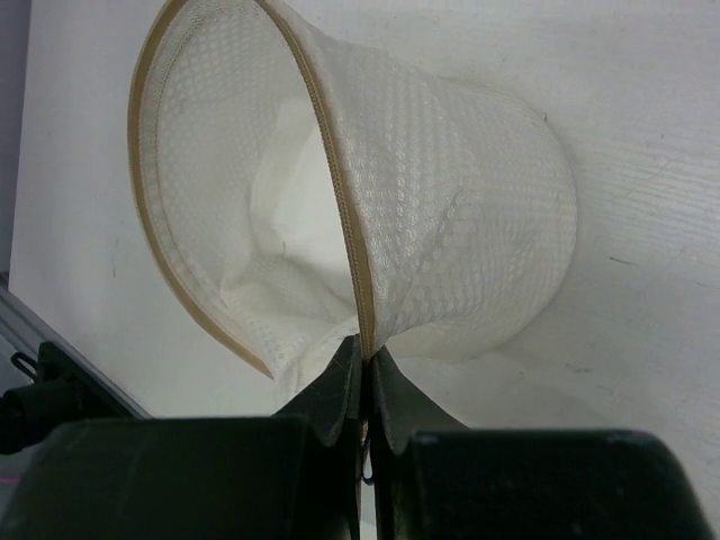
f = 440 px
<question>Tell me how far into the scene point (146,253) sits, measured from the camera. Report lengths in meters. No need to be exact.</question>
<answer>The photo places point (146,253) at a depth of 0.43 m.</answer>
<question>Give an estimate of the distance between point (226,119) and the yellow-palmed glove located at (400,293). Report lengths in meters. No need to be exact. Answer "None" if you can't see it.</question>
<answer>None</answer>
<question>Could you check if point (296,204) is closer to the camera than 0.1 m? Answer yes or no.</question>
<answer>No</answer>
